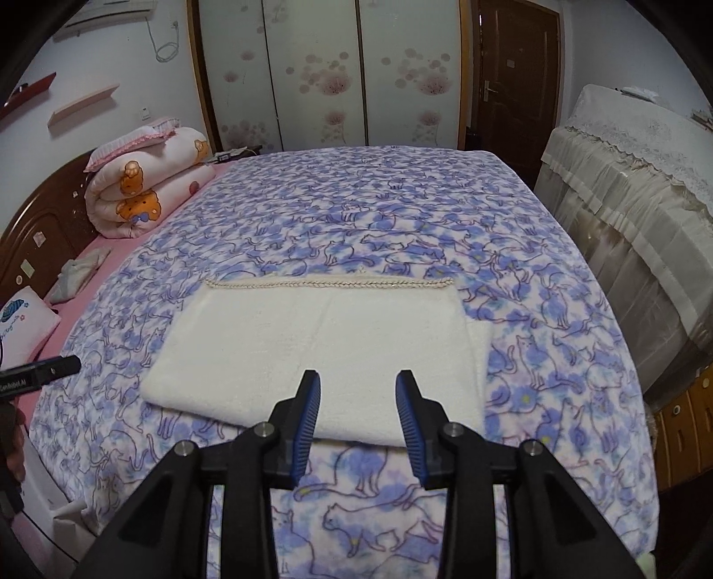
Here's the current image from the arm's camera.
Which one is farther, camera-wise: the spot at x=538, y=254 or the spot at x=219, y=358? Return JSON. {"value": "spot at x=538, y=254"}
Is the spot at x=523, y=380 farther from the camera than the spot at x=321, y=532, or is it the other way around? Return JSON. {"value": "spot at x=523, y=380"}
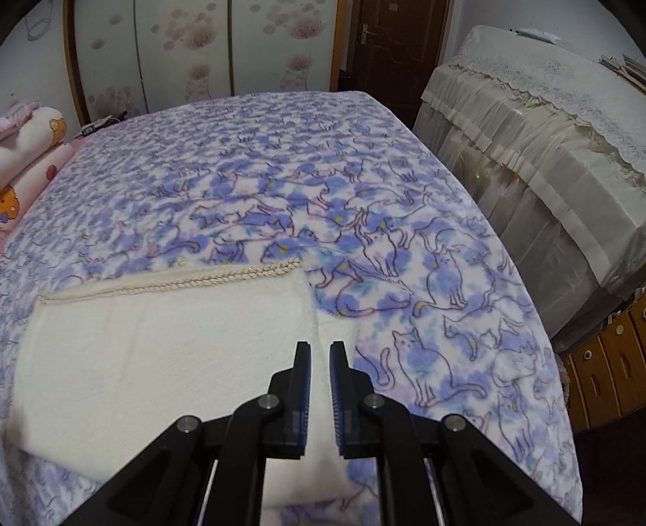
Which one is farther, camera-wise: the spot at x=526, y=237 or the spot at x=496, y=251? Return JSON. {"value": "spot at x=526, y=237"}
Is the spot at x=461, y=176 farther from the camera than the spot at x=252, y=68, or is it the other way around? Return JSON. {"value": "spot at x=252, y=68"}
